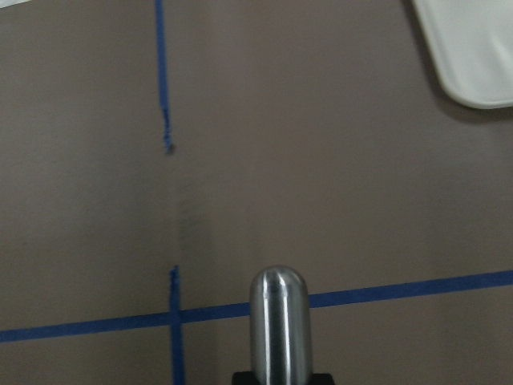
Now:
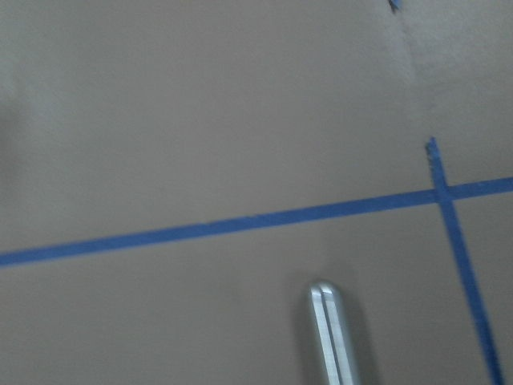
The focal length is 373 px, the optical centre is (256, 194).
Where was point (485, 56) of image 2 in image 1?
[231, 193]
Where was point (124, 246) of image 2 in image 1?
out of view
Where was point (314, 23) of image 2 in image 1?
[107, 165]
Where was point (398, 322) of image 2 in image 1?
out of view
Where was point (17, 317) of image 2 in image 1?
out of view
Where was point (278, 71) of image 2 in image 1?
[73, 206]
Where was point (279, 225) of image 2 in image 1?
[47, 338]
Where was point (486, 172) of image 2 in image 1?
[212, 298]
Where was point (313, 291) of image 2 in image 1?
out of view
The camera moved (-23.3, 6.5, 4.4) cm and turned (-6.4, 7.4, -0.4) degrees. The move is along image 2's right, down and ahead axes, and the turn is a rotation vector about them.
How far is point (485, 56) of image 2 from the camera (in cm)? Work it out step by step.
Same point in image 1: (231, 193)
Lens distortion: small
Without the rotation = (231, 193) rotated by (6.4, -7.4, 0.4) degrees = (182, 150)
Parallax in x = 182 - 485 = -303 px
Pixels from centre = 182 - 256 = -74 px
Depth = (focal length * move right - pixels from centre * move ahead) / parallax = (373 * (-23.3) - (-74) * 4.4) / (-303) = (-8690.9 - (-325.6)) / (-303) = -8365.3 / (-303) = 27.6 cm
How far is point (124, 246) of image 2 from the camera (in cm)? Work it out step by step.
Same point in image 1: out of view, so can't triangulate
Depth: about 26.3 cm
